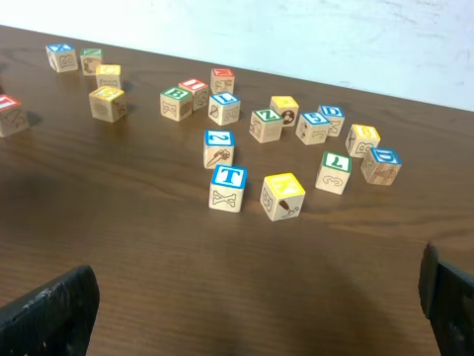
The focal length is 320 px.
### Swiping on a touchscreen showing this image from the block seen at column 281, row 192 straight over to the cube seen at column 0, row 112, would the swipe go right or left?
Left

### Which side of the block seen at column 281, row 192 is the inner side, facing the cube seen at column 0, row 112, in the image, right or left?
Left

